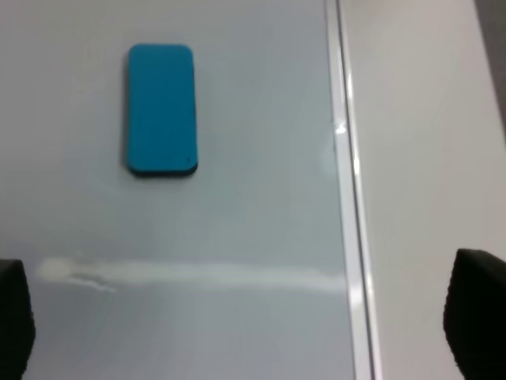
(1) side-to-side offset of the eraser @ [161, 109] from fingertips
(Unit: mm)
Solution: The sideways correction needed to align the end effector with the eraser @ [161, 109] is 46 millimetres to the left.
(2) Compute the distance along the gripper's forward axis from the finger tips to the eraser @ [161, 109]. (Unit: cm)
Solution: Ignoring sideways offset, the eraser @ [161, 109] is ahead of the fingertips along the gripper's pointing direction by 29.4 centimetres.
